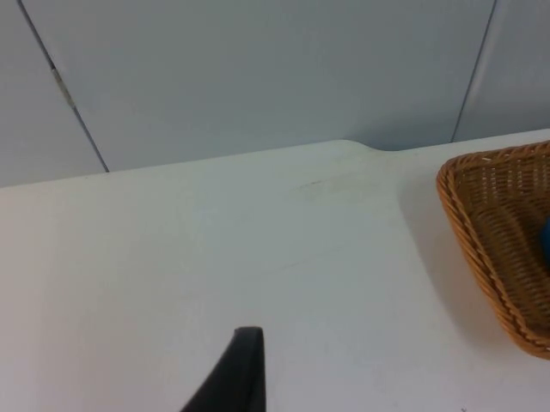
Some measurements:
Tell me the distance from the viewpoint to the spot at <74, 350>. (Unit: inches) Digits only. 18.2
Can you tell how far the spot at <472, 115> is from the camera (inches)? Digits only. 23.9
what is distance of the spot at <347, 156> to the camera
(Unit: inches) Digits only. 22.8
